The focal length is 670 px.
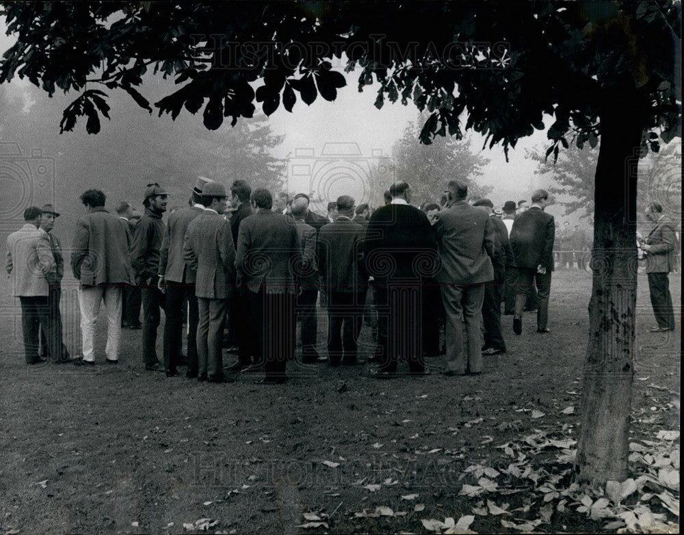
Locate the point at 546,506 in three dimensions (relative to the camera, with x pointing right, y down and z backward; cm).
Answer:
(126, 147, -415)

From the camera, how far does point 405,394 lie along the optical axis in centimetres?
719

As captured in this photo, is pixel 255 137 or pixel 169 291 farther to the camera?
pixel 255 137

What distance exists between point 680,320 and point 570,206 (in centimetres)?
4405

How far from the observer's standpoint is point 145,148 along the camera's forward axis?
35250mm

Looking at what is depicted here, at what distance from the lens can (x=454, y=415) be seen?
247 inches

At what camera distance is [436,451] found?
524 centimetres

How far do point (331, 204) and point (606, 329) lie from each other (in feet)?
26.5

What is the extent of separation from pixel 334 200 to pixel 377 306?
4108mm

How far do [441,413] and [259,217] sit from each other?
2.99 meters

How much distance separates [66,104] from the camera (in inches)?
1359

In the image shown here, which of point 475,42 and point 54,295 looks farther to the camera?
point 54,295

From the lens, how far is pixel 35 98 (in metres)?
38.8

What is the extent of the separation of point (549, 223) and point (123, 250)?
644cm

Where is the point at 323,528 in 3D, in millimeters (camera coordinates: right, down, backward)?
(-107, 1537, -3969)

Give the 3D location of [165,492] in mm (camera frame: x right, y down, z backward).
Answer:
(-1189, 1515, -4531)

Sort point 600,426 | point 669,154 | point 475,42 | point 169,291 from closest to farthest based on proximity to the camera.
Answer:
point 475,42 → point 600,426 → point 669,154 → point 169,291

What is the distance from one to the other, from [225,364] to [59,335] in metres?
2.41

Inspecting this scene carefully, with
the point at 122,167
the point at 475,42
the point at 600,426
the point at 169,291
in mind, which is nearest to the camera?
the point at 475,42

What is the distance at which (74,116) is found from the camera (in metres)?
3.71

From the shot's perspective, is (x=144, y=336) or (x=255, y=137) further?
(x=255, y=137)

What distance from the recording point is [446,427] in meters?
5.88

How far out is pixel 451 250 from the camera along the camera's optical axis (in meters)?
7.96
